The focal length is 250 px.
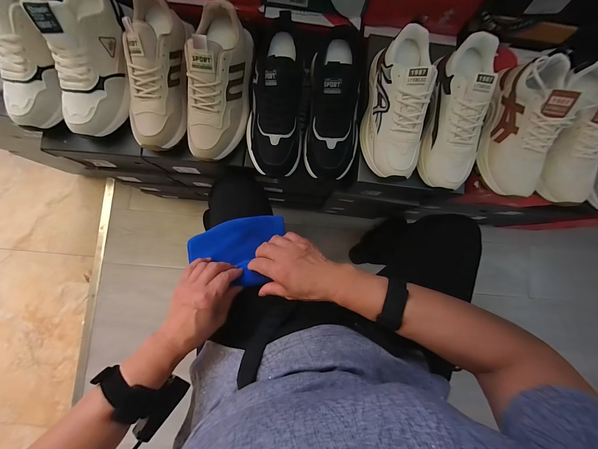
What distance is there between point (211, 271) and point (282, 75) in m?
0.319

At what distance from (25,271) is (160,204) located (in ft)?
1.752

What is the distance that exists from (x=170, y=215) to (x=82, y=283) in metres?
0.395

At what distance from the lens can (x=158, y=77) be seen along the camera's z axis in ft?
1.386

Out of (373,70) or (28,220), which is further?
(28,220)

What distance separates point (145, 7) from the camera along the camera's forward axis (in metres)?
0.427

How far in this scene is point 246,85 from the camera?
493 mm

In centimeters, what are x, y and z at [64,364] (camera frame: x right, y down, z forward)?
(-83.9, 49.9, 89.8)

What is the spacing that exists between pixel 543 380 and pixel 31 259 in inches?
54.48

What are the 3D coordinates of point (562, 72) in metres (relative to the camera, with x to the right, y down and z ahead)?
(0.465, -0.268, 0.444)

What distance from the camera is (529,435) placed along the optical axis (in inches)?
7.84

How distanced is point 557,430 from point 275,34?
59.3 cm

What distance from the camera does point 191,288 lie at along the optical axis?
343 mm

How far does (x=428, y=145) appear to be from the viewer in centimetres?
46.9

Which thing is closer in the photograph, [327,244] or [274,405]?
[274,405]

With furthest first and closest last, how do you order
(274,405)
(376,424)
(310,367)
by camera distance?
(310,367)
(274,405)
(376,424)

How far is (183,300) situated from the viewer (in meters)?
0.338

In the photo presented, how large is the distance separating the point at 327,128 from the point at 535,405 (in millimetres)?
425

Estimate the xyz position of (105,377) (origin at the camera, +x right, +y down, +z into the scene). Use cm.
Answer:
(-22.0, 17.5, 28.7)

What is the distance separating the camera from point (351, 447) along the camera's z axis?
0.165m

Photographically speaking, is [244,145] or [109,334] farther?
[109,334]

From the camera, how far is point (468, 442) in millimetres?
167

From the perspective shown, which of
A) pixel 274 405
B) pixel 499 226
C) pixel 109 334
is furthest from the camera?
pixel 499 226
